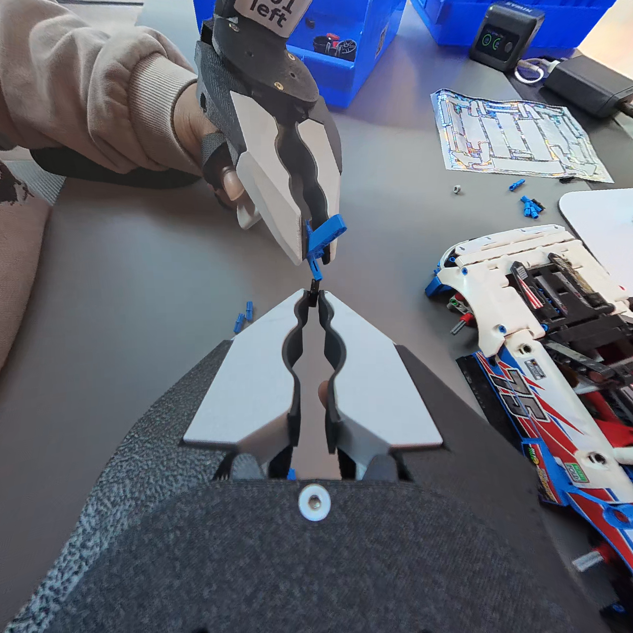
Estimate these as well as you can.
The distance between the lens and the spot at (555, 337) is 0.17 m.
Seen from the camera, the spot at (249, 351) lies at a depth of 0.09 m.
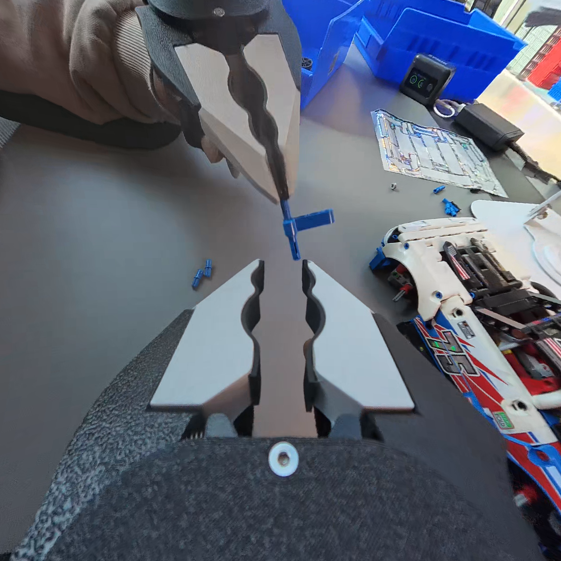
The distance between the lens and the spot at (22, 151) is 0.24 m.
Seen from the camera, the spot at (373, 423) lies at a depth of 0.06 m.
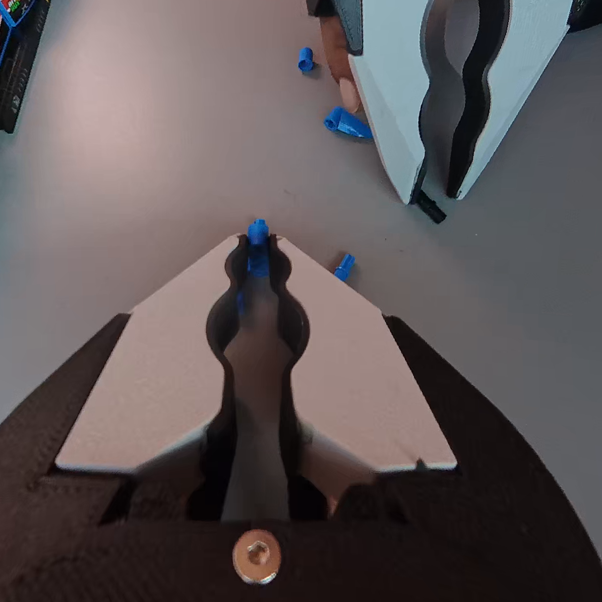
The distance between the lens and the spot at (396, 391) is 0.08 m.
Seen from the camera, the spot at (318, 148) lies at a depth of 0.19 m.
